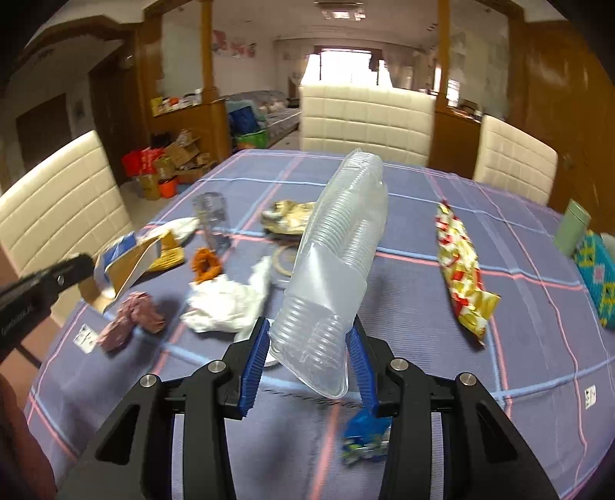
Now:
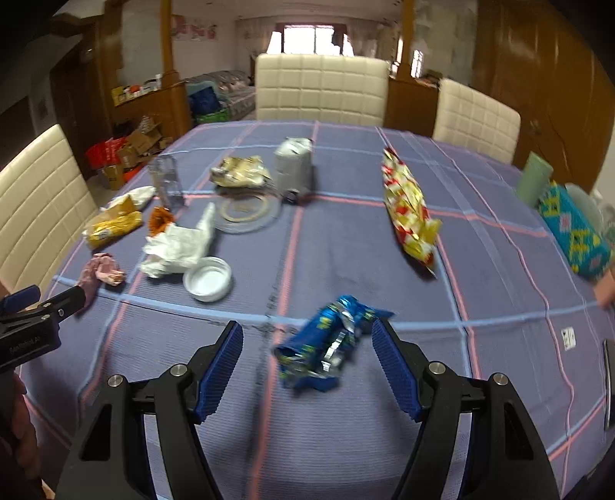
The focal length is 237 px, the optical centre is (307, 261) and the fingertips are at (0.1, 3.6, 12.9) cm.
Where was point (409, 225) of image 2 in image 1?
[464, 292]
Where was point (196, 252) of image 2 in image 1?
[249, 312]
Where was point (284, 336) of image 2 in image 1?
[341, 410]
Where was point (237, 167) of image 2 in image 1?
[291, 213]
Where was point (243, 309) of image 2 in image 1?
[298, 379]
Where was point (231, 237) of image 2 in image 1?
[284, 293]
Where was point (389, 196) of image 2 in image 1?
[444, 256]
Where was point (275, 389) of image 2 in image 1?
[329, 460]
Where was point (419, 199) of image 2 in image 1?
[472, 260]
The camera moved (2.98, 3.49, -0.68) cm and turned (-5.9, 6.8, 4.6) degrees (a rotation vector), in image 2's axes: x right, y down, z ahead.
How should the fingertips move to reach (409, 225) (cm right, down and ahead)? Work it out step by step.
Match in image 1: (464, 292)
Lens distortion: too large to triangulate
Estimated depth ~ 22.6 cm
Right of the camera ~ 10.5 cm
Down from the camera ~ -3.8 cm
From the fingertips = (right, down, depth) - fingertips = (10.5, -3.8, 22.6) - (0.1, 3.6, 12.9) = (10.4, -7.4, 9.7) cm
Between the fingers? no
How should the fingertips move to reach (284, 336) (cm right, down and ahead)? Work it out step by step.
Match in image 1: (341, 410)
Lens distortion: too large to triangulate
Estimated depth ~ 16.1 cm
Right of the camera ~ -1.6 cm
Down from the camera ~ 5.3 cm
From the fingertips = (right, down, depth) - fingertips = (-1.6, 5.3, 16.1) - (0.1, 3.6, 12.9) = (-1.7, 1.7, 3.2) cm
Between the fingers? no
